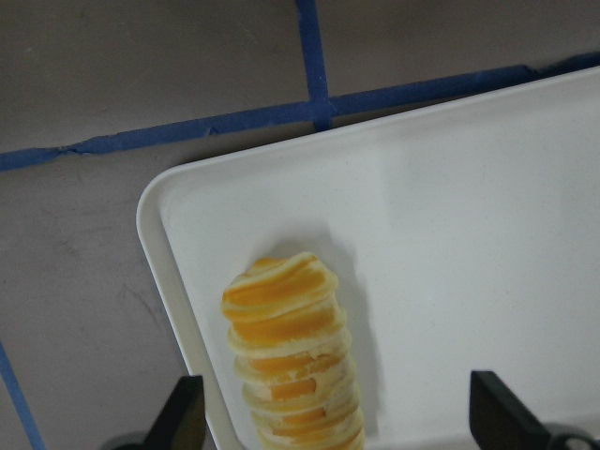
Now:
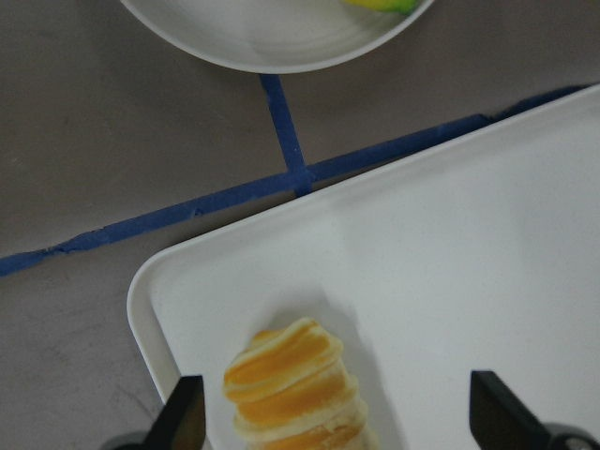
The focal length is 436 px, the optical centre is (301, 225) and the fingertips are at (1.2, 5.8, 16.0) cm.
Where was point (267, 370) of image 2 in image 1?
[263, 297]
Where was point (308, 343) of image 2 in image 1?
[305, 277]
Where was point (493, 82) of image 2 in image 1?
[547, 31]
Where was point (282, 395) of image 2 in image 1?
[275, 321]
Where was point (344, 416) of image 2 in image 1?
[328, 346]
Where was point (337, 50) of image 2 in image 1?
out of view
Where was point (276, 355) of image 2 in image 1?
[273, 285]
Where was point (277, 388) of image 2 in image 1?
[270, 314]
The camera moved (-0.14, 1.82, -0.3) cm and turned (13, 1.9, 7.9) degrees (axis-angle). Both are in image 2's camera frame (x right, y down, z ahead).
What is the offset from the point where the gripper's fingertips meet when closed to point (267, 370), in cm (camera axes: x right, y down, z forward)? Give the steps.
In image 1: (263, 297)
Lens distortion: small
With the camera's turn undone = (263, 297) rotated by (-13, -1.9, -7.9) degrees = (263, 411)
Shift in y = 411 - 370 = 41 px
Pixels from centre = 411 - 225 = 186 px
Depth = (focal length * move down - pixels from centre * move ahead) / shift = (436 * 1.82 - 186 * (-0.3)) / 41 = (793.52 - (-55.8)) / 41 = 849.32 / 41 = 20.7 cm
Right of the camera = (x - centre x) * depth / focal length = (267 - 301) * 20.7 / 436 = -1.6 cm
Down from the camera = (y - centre y) * depth / focal length = (370 - 225) * 20.7 / 436 = 6.9 cm
From the fingertips = (right, down, depth) - fingertips = (-1.6, 6.9, 20.7) - (1.2, 5.8, 16.0) = (-2.8, 1.1, 4.7) cm
Between the fingers? no
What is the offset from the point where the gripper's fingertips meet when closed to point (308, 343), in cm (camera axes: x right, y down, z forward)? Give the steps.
In image 1: (305, 277)
Lens distortion: small
With the camera's turn undone = (305, 277) rotated by (-13, -1.9, -7.9) degrees = (305, 382)
Shift in y = 382 - 343 = 39 px
Pixels from centre = 382 - 225 = 157 px
Depth = (focal length * move down - pixels from centre * move ahead) / shift = (436 * 1.82 - 157 * (-0.3)) / 39 = (793.52 - (-47.1)) / 39 = 840.62 / 39 = 21.6 cm
Right of the camera = (x - centre x) * depth / focal length = (308 - 301) * 21.6 / 436 = 0.3 cm
Down from the camera = (y - centre y) * depth / focal length = (343 - 225) * 21.6 / 436 = 5.8 cm
From the fingertips = (right, down, depth) - fingertips = (0.3, 5.8, 21.6) - (1.2, 5.8, 16.0) = (-0.9, 0.0, 5.6) cm
Between the fingers? no
